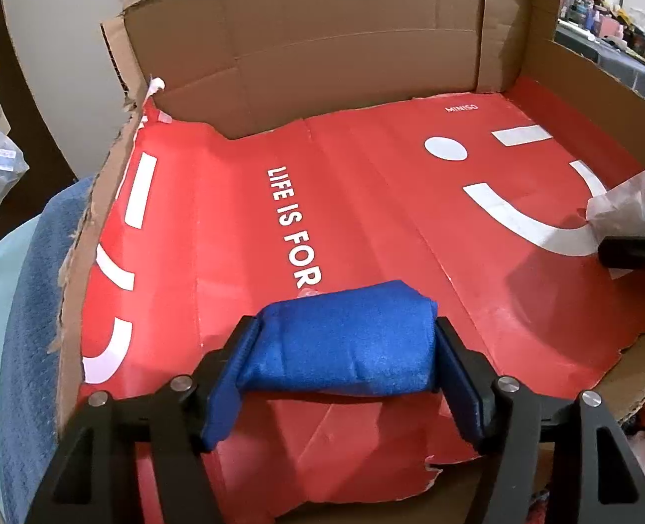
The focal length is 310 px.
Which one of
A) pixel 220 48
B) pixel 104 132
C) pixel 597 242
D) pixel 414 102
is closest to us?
pixel 597 242

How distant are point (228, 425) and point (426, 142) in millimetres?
208

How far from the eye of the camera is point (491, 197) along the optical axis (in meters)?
0.162

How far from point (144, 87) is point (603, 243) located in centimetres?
30.8

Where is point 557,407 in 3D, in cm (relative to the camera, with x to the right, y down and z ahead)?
(6.8, 4.5, 6.3)

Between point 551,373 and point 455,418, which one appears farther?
point 551,373

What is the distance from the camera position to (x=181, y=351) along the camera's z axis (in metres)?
0.113

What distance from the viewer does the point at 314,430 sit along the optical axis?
0.105 metres

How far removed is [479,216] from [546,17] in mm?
234

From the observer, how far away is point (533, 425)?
2.16 inches

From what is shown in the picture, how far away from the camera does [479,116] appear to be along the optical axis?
22.0 cm

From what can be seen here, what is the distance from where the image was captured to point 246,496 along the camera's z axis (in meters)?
0.086

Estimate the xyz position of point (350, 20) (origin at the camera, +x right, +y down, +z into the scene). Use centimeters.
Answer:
(1.8, -17.5, 17.3)

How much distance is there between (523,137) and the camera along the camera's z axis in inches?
7.93

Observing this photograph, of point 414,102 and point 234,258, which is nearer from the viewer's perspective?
point 234,258

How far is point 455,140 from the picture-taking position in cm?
20.1

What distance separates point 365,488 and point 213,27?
25.9cm

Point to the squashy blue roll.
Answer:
(341, 339)
